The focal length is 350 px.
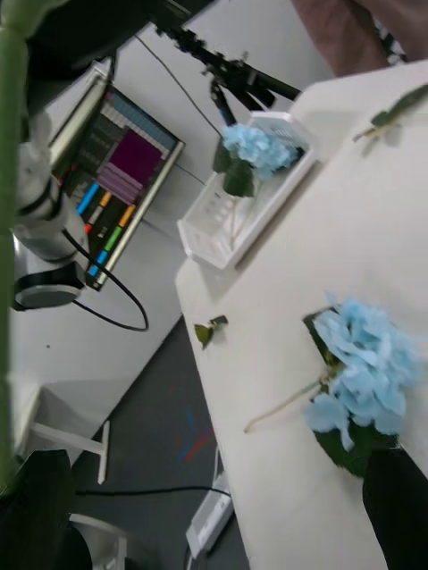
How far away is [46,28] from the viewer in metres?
0.139

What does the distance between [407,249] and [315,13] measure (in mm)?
1370

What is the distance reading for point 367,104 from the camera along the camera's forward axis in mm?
711

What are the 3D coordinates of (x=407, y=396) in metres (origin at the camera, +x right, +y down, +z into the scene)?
(0.203, 0.117, 0.367)

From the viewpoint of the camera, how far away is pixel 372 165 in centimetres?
60.4

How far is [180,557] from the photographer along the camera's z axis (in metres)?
1.631

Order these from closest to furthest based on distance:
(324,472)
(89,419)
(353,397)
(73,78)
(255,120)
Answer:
(73,78)
(353,397)
(324,472)
(255,120)
(89,419)

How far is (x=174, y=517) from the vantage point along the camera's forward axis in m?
1.823

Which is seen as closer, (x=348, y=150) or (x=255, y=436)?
(x=255, y=436)

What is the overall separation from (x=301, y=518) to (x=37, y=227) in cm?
42.8

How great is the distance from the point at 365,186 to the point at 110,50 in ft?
1.745

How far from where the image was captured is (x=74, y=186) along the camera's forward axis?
1954 mm

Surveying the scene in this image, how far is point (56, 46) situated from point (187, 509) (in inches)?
80.76

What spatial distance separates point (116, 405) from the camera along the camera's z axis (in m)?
3.188

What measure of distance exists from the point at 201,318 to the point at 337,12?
132.2 cm

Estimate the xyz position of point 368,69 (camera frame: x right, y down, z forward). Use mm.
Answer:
(645, -902, 1460)

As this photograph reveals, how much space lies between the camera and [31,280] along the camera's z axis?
16.28 inches

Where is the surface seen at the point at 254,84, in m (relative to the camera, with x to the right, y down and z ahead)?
(0.132, -0.660, 1.150)

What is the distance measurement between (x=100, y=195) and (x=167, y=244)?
0.727 m

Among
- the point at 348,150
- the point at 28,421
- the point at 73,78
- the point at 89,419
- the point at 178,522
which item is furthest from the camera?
the point at 89,419

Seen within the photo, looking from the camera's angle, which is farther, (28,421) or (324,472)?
(28,421)

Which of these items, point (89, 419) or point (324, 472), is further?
point (89, 419)

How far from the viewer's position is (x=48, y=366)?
2.815m
